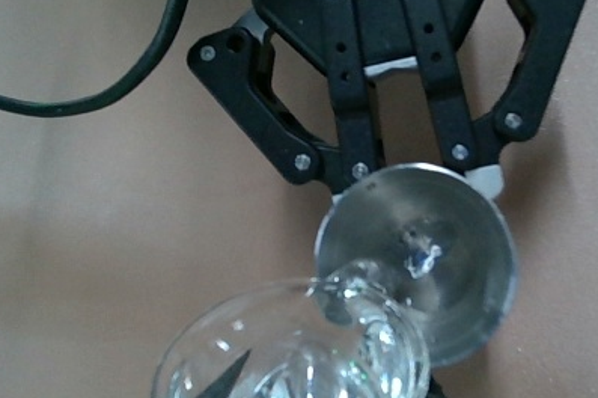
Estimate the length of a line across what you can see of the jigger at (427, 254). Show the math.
True size ≈ 4.8 cm
Edges: (346, 191), (505, 315)
Size in the image = √((505 - 346)² + (315 - 191)²) = 202 px
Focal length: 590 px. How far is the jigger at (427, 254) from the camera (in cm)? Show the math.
Distance = focal length × true size / size in the image = 590 × 4.8 / 202 = 14.0 cm
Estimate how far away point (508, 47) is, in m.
0.28
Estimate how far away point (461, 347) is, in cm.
14.3
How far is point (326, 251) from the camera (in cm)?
15.6
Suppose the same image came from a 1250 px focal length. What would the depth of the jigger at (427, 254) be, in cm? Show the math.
Distance = focal length × true size / size in the image = 1250 × 4.8 / 202 = 29.7 cm
